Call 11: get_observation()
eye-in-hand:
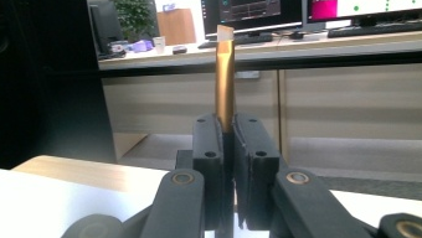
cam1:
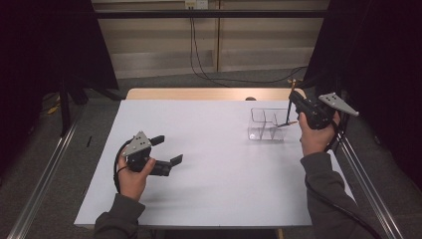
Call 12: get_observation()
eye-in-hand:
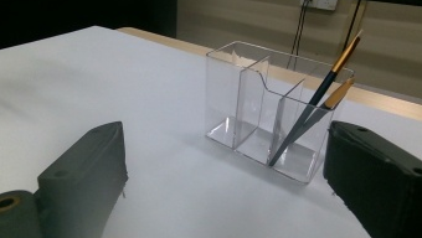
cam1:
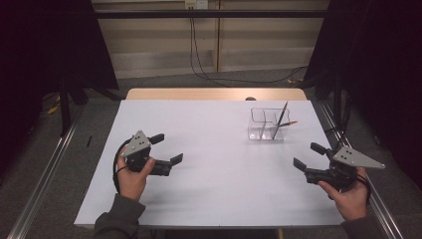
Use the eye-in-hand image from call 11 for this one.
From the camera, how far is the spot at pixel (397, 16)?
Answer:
The spot at pixel (397, 16) has a depth from the camera of 1.36m.
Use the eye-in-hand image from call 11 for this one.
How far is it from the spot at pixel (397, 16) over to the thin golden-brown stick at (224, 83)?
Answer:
The real-world distance between the spot at pixel (397, 16) and the thin golden-brown stick at (224, 83) is approximately 1.63m.
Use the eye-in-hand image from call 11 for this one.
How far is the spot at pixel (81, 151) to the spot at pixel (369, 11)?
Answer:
Taking depth into account, the spot at pixel (81, 151) and the spot at pixel (369, 11) are 1.72m apart.
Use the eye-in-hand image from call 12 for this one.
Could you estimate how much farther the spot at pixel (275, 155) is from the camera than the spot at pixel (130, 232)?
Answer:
Measured from the camera, the spot at pixel (275, 155) sits behind the spot at pixel (130, 232) by 0.05m.
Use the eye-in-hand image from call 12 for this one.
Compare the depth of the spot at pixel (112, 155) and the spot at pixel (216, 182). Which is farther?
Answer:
Of the pair the spot at pixel (112, 155) and the spot at pixel (216, 182), the one farther out is the spot at pixel (216, 182).
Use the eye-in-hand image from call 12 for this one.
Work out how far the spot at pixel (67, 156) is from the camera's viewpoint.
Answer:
The z-distance from the camera to the spot at pixel (67, 156) is 0.07m.
